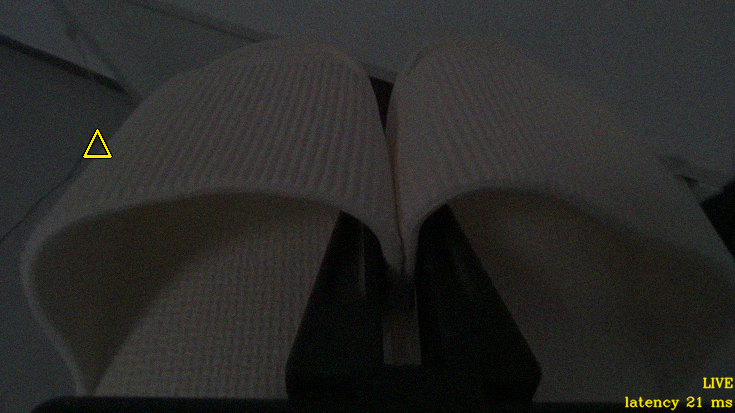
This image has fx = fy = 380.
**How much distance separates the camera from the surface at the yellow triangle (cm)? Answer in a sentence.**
The z-distance from the camera to the surface at the yellow triangle is 126cm.

